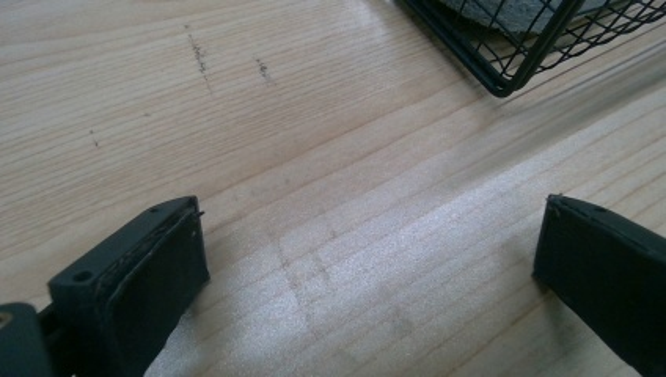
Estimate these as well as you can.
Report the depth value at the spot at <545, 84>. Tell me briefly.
The spot at <545, 84> is at a depth of 12.6 cm.
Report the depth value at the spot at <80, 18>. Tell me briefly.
The spot at <80, 18> is at a depth of 14.5 cm.
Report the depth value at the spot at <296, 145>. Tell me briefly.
The spot at <296, 145> is at a depth of 11.5 cm.
